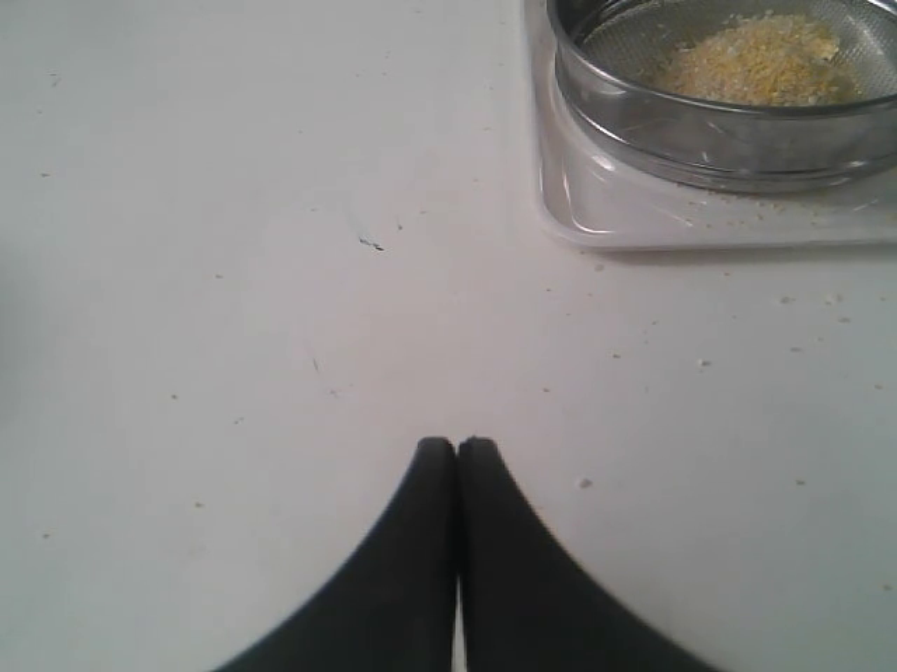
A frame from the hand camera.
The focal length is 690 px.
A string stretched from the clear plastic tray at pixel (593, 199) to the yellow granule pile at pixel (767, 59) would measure 0.115 metres.
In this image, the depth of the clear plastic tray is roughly 0.325 metres.
